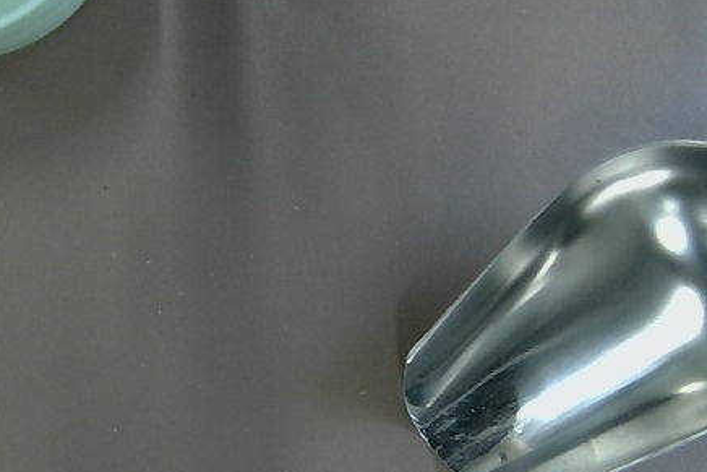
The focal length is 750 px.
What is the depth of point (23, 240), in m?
0.302
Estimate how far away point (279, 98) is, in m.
0.301
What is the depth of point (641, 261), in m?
0.268
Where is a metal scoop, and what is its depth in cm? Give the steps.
Position in the image: (623, 318)
Endpoints: (575, 182), (686, 441)
Size in the image = √((686 − 575)² + (441 − 182)²) = 282 px
Physical size ≈ 10.2 cm
Distance = focal length × physical size ÷ size in the image = 750 × 10.2 ÷ 282 = 27.1 cm
